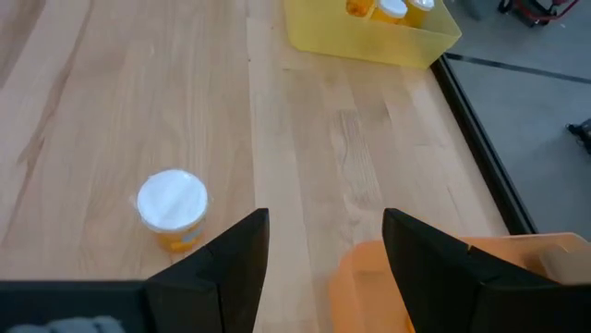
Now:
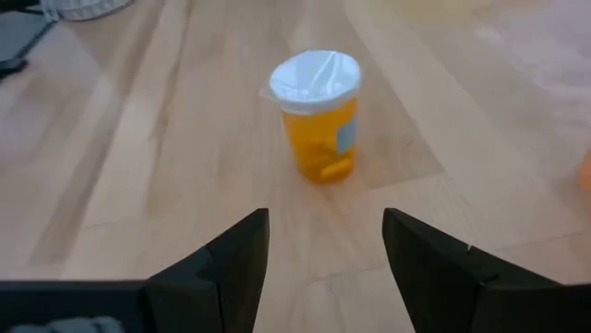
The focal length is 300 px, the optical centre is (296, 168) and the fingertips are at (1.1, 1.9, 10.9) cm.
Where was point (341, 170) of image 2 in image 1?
[185, 246]
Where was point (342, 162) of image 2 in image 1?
[186, 243]
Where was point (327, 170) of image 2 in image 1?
[175, 244]
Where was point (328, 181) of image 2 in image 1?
[175, 252]
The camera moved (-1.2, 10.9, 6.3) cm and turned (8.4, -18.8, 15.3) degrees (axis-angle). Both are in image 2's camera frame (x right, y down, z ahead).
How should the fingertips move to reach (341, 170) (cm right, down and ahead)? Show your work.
Match in image 1: (185, 246)
Lens distortion: small
Corrected for the turn = (185, 246) rotated by (-8.4, 18.8, -15.3) degrees = (314, 304)
Disparity in y = 304 - 170 = 134 px
Pixels from centre = 304 - 168 = 136 px
Depth = (focal length * move down - pixels from centre * move ahead) / disparity = (300 * 10.9 - 136 * 6.3) / 134 = (3270 - 856.8) / 134 = 2413.2 / 134 = 18.0 cm
Right of the camera = (x - centre x) * depth / focal length = (341 - 296) * 18.0 / 300 = 2.7 cm
Down from the camera = (y - centre y) * depth / focal length = (170 - 168) * 18.0 / 300 = 0.1 cm
Offset = (right, down, depth) - fingertips = (2.7, 0.1, 18.0) - (1.1, 1.9, 10.9) = (1.6, -1.8, 7.1) cm
Would the fingertips close on that exact spot? no
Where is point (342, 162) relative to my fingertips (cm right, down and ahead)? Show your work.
Match in image 1: (186, 243)
Lens distortion: small
Corrected for the turn = (186, 243) rotated by (-8.4, 18.8, -15.3) degrees = (314, 300)
Disparity in y = 300 - 162 = 138 px
Pixels from centre = 300 - 168 = 132 px
Depth = (focal length * move down - pixels from centre * move ahead) / disparity = (300 * 10.9 - 132 * 6.3) / 138 = (3270 - 831.6) / 138 = 2438.4 / 138 = 17.7 cm
Right of the camera = (x - centre x) * depth / focal length = (342 - 296) * 17.7 / 300 = 2.7 cm
Down from the camera = (y - centre y) * depth / focal length = (162 - 168) * 17.7 / 300 = -0.4 cm
Offset = (right, down, depth) - fingertips = (2.7, -0.4, 17.7) - (1.1, 1.9, 10.9) = (1.6, -2.3, 6.8) cm
Would the fingertips close on that exact spot? no
